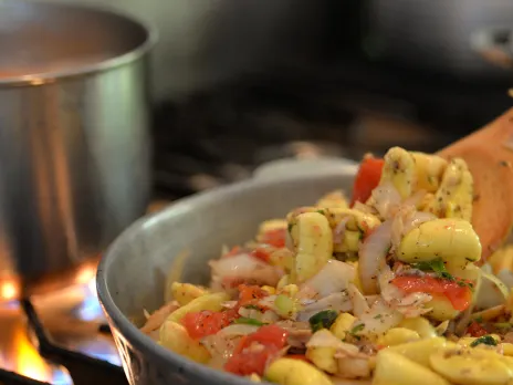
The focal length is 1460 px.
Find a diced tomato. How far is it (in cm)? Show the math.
Location: (438, 288)
Edge pixels: (394, 279), (472, 295)
Apparent size = √((472 - 394)² + (295 - 279)²) = 80 px
Physical size ≈ 3.1 cm
Depth = focal length × physical size / apparent size = 1460 × 3.1 / 80 = 56.6 cm
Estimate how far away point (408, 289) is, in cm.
56.2
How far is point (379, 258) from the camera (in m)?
0.582
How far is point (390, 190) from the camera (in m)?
0.614
